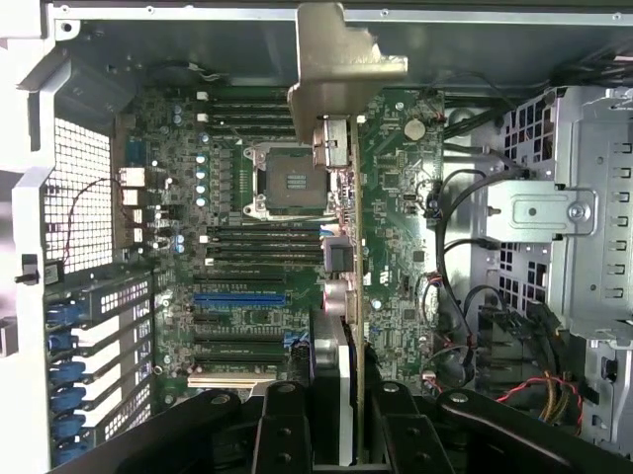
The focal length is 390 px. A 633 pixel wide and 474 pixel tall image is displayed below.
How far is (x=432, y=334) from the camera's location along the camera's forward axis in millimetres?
389

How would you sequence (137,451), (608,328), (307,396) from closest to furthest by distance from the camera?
1. (137,451)
2. (307,396)
3. (608,328)

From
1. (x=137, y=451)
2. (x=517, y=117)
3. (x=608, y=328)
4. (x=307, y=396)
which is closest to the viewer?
(x=137, y=451)

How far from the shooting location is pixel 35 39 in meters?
0.23

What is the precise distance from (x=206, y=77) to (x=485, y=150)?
0.28 m

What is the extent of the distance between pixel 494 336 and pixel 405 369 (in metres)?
0.11

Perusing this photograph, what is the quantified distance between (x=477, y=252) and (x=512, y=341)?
0.355ft

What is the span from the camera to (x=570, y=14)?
9.10 inches

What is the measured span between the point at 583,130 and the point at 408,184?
0.476 feet

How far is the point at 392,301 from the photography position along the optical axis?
38.7 centimetres

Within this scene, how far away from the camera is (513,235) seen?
303 millimetres

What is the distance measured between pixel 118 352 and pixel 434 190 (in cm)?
32.0

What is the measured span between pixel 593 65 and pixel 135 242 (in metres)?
0.42

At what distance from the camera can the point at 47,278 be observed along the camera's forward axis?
0.24 meters

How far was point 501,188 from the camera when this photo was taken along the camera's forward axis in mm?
299

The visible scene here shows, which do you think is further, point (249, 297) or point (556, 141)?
point (249, 297)

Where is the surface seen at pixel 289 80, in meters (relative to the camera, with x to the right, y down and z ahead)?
(-0.025, -0.150, 0.361)

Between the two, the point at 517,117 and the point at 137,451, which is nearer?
the point at 137,451

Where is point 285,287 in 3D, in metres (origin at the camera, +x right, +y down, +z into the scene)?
(-0.030, 0.046, 0.386)

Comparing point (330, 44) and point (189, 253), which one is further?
point (189, 253)

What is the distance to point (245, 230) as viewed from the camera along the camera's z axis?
0.38 meters

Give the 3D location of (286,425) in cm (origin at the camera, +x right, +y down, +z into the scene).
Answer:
(-0.7, 4.1, 8.7)

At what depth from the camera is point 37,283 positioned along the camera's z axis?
23.7 centimetres
